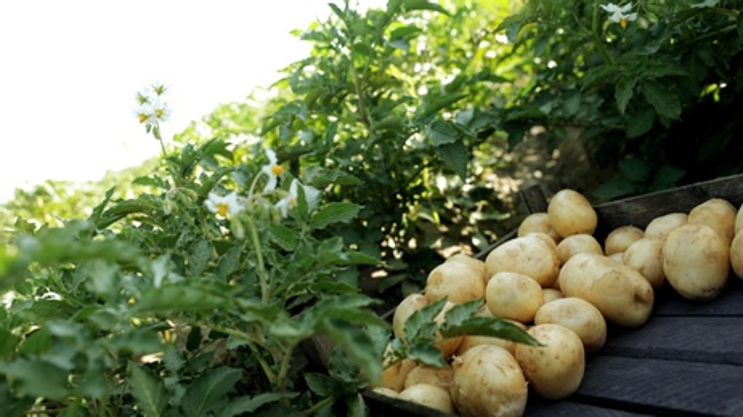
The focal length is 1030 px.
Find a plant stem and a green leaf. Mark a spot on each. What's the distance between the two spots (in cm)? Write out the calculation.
Plant stem: pixel (259, 262), depth ≈ 82.5 cm
Green leaf: pixel (488, 329), depth ≈ 81.2 cm
Offset across the image ≈ 19.0 cm
Depth offset = 82.5 - 81.2 = 1.3 cm
Total distance = sqrt(offset across the image^2 + depth offset^2) = sqrt(19.0^2 + 1.3^2) = 19.0 cm
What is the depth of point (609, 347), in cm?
93.9
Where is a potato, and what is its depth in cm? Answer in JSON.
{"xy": [609, 287], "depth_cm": 94.2}
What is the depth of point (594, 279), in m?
0.953
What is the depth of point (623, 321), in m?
0.950
